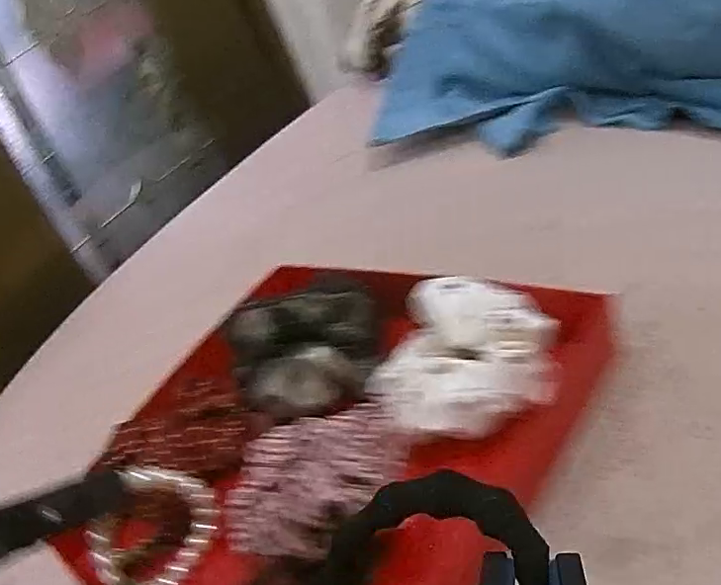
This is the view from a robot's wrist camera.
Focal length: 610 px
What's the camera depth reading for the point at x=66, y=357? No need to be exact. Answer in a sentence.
The point at x=66, y=357 is at a depth of 61 cm.

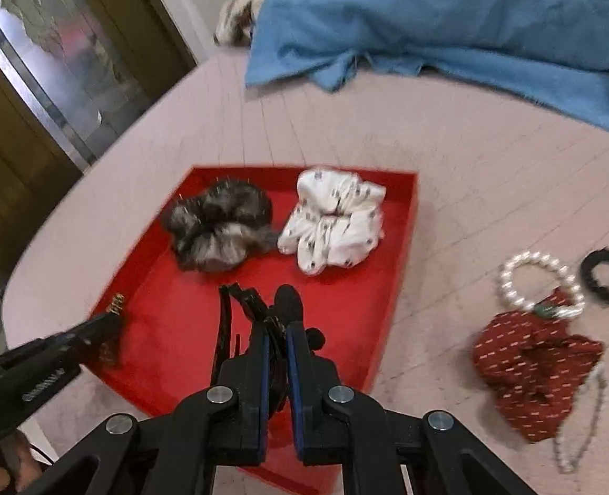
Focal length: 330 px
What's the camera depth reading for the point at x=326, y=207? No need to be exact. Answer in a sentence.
The point at x=326, y=207 is at a depth of 24 cm.

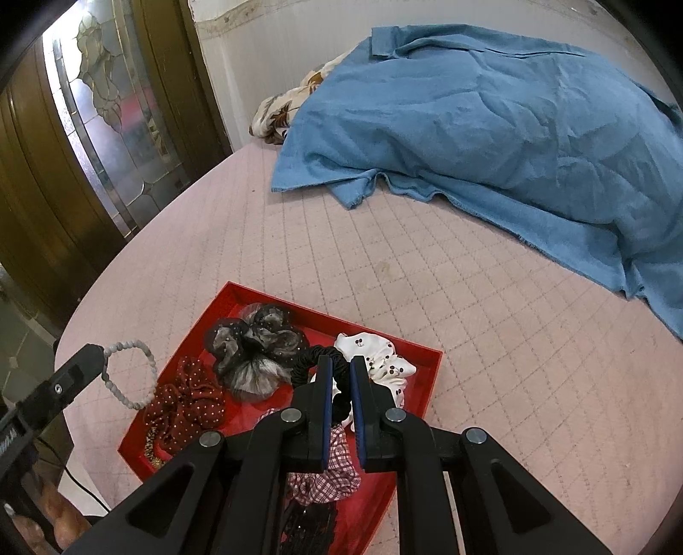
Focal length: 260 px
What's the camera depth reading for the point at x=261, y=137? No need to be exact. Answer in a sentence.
The point at x=261, y=137 is at a depth of 63 cm.

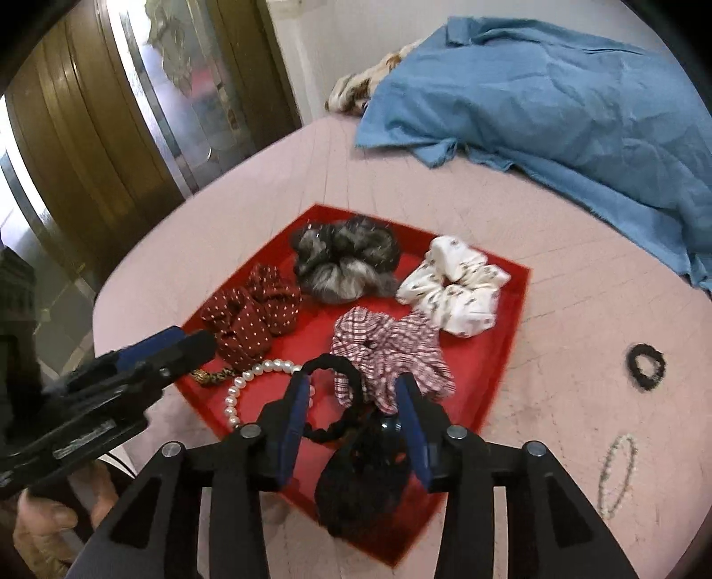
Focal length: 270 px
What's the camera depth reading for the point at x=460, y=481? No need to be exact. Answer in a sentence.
The point at x=460, y=481 is at a depth of 6 cm.

